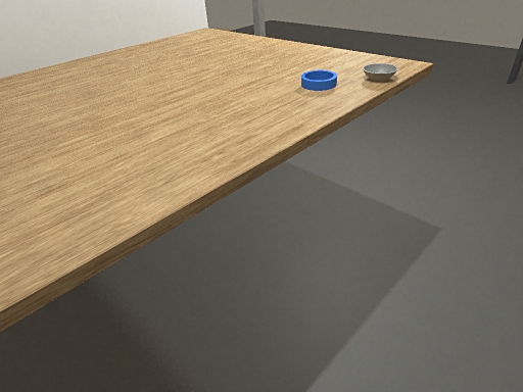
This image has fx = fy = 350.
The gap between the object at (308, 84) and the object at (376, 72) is 7.3cm.
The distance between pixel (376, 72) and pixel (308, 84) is 21.1cm.
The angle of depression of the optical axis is 36 degrees.
